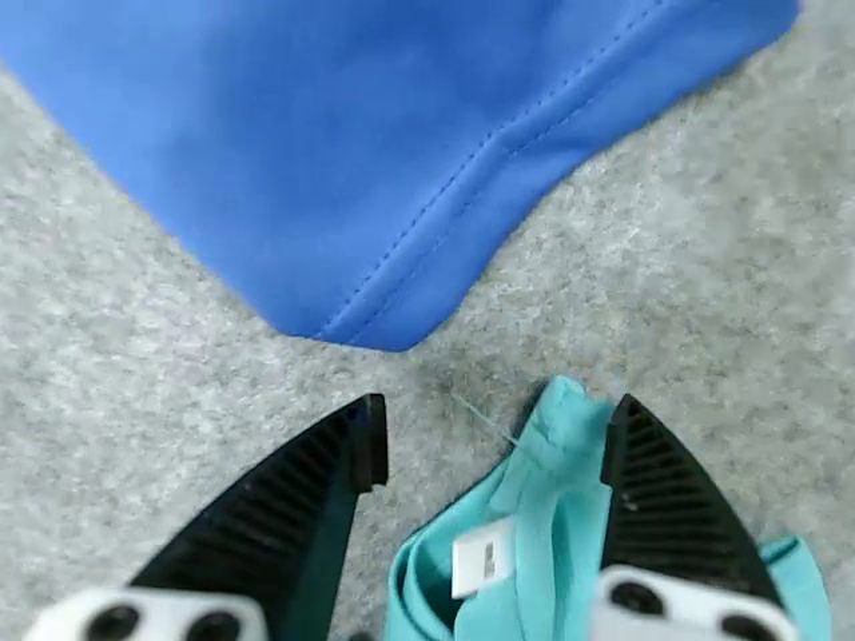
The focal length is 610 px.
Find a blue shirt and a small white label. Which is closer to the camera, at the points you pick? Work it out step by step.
Blue shirt: pixel (333, 134), depth ≈ 10.0 cm
Small white label: pixel (482, 558), depth ≈ 14.8 cm
Compare the depths: 10.0 < 14.8
Answer: blue shirt
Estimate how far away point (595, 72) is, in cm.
10.5
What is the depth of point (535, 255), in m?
0.128
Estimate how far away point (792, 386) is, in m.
0.142
